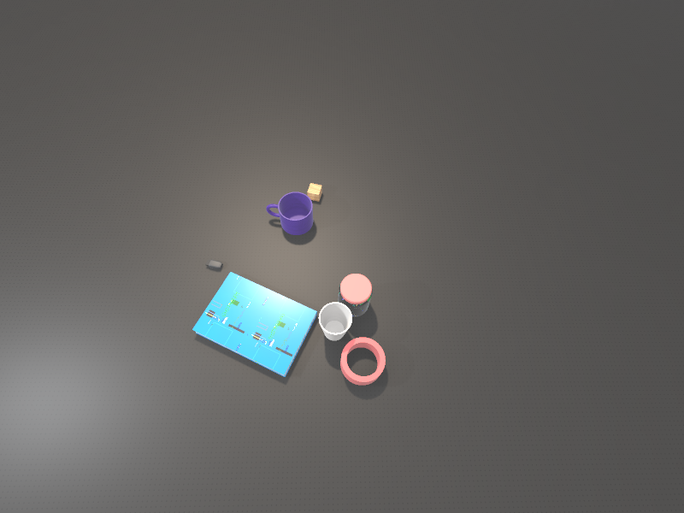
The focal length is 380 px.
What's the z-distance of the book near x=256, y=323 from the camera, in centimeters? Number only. 91.2
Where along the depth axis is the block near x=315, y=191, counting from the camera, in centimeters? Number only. 108.5
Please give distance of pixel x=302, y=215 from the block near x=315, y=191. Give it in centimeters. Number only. 7.7
